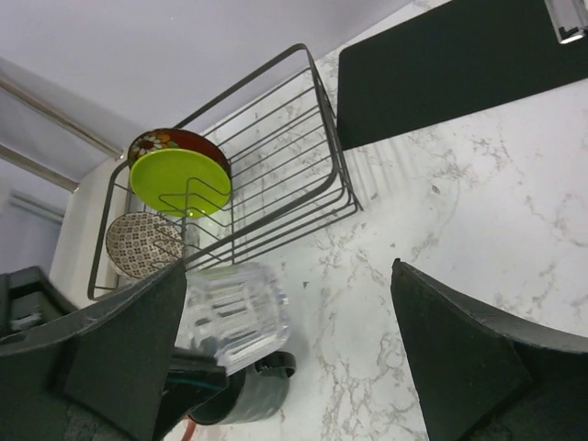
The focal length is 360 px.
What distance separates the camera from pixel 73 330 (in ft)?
0.267

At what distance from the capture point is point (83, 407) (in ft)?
0.250

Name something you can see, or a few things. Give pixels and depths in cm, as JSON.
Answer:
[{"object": "dark red bowl", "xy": [175, 142], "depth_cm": 51.1}]

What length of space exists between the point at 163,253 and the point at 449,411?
1.795 feet

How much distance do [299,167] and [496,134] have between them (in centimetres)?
26.2

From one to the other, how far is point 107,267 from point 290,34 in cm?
49.7

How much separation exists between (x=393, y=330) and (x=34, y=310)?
31.8cm

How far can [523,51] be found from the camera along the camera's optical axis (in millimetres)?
420

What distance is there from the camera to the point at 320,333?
0.411 metres

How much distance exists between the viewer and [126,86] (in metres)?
0.645

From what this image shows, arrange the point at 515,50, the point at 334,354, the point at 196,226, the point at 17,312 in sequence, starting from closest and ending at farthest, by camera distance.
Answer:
the point at 17,312
the point at 334,354
the point at 515,50
the point at 196,226

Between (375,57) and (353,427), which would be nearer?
(353,427)

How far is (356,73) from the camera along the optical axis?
1.842ft

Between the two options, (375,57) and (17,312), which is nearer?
(17,312)

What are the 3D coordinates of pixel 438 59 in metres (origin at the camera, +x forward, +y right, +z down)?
(0.484, 0.199, -0.221)

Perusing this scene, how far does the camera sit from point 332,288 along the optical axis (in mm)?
428

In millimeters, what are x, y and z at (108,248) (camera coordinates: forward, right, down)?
(517, -266, 39)

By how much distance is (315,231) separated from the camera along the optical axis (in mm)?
476
